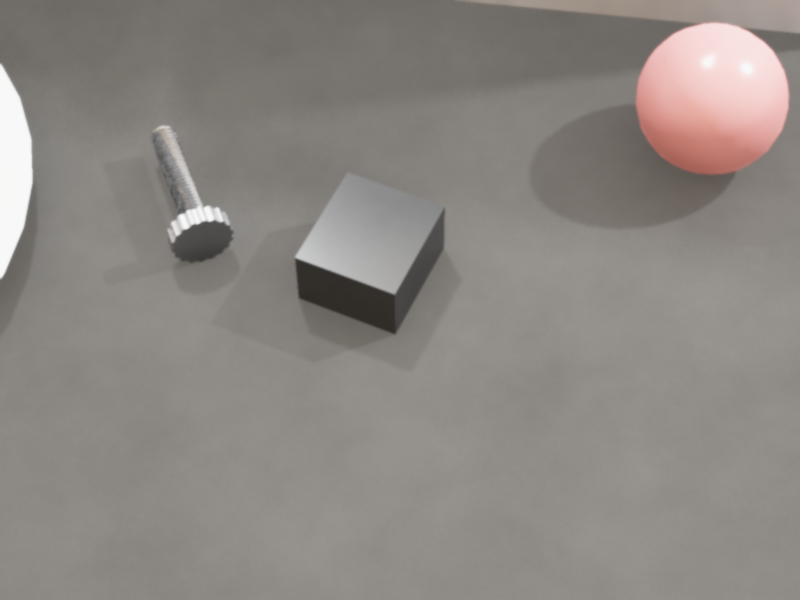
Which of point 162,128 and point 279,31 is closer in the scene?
point 162,128

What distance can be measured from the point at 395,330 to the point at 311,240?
0.045 meters

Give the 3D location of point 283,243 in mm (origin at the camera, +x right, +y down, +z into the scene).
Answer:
(-44, -21, 707)

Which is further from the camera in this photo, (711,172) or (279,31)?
(279,31)

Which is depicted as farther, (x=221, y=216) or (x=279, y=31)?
(x=279, y=31)

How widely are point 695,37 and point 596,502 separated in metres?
0.179

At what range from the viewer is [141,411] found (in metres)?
0.664

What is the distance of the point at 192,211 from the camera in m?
0.687

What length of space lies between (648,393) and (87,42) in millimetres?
276

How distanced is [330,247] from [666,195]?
13.6 cm

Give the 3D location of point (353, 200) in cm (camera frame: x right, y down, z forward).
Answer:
(-1.7, -3.6, 68.7)

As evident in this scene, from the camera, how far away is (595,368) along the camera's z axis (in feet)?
2.209

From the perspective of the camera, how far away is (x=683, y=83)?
0.686m

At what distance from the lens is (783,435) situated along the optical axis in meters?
0.656

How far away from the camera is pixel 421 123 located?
74.2 centimetres

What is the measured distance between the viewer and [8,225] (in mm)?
693

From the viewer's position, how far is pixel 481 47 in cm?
76.5
